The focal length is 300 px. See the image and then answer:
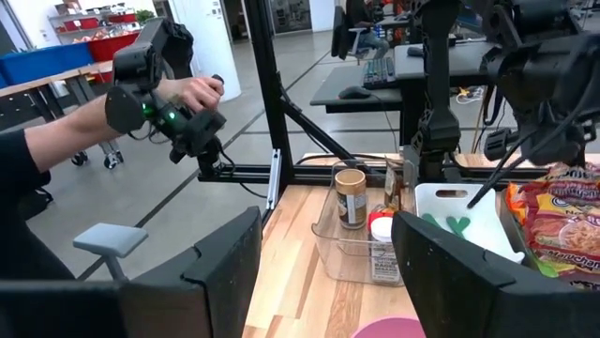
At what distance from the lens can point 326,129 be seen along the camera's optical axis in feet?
10.860

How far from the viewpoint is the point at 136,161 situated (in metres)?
3.357

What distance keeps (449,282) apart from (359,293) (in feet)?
1.538

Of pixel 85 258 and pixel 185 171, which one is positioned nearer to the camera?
pixel 85 258

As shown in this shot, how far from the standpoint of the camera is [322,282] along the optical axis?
1.752 feet

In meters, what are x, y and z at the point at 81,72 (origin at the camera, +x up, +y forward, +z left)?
(0.990, 3.032, 2.195)

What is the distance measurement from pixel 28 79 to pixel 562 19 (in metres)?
3.638

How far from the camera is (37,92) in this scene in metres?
3.119

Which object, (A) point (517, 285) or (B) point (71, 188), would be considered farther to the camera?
(B) point (71, 188)

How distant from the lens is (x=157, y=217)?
2.372 meters

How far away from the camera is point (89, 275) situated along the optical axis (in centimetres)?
189.9

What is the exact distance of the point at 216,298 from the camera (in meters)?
0.064

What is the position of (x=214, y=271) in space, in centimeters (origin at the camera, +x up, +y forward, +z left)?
(-2.1, 6.3, 1.8)

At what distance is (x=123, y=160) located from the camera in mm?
3433

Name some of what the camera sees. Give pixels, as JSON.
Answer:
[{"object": "person", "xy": [56, 141]}]

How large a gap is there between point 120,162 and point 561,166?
378.1 centimetres

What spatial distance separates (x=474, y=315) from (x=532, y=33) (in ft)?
1.454

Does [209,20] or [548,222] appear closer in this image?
[548,222]
